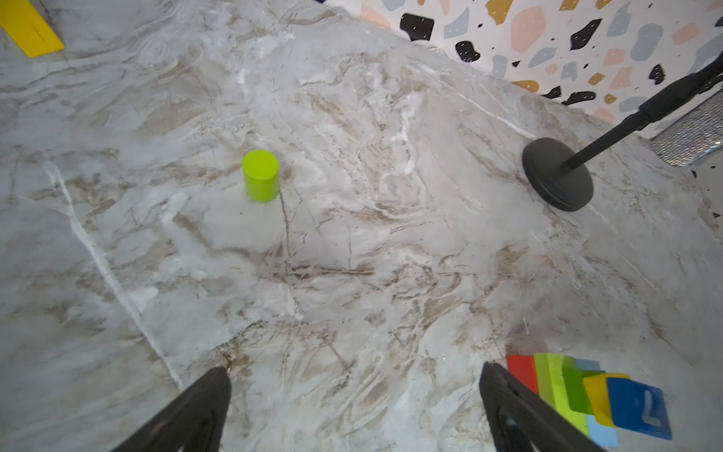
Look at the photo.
If a spotlight sweeping sideways lit the tower first and then the lime green cylinder at (260, 176), which way was it moving, left or right?

left

If I'm looking into the lens and want the tower moved next to the lime green cylinder at (260, 176), do I move it to my left or right?

right

